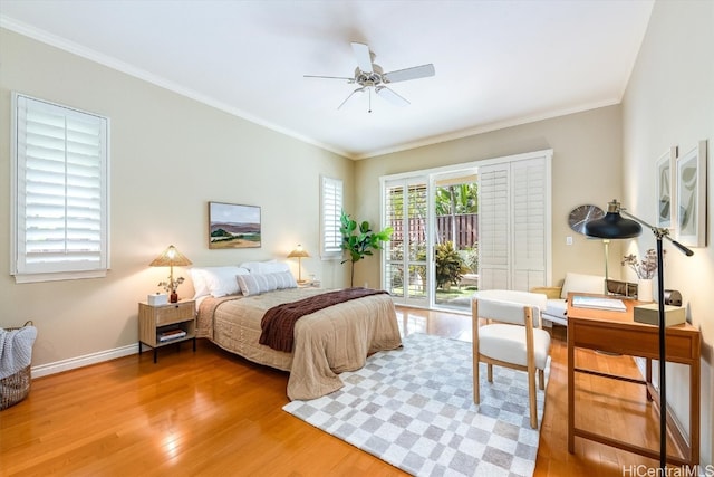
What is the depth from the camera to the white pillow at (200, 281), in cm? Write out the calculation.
Edge pixels: (196, 267), (202, 297)
Actual size parallel to the image plane ~ 36.4 cm
Size in pixels = sqrt((202 - 196)**2 + (297 - 267)**2) = 31 px
Focal length ~ 310 px
Distance from the camera = focal length * actual size / size in pixels = 310 * 36.4 / 31 = 364.0 cm
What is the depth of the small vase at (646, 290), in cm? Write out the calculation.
Edge pixels: (645, 279), (645, 302)
Actual size parallel to the image plane ~ 16.1 cm
Size in pixels = 302 - 279 = 23 px
Distance from the camera = focal length * actual size / size in pixels = 310 * 16.1 / 23 = 217.0 cm
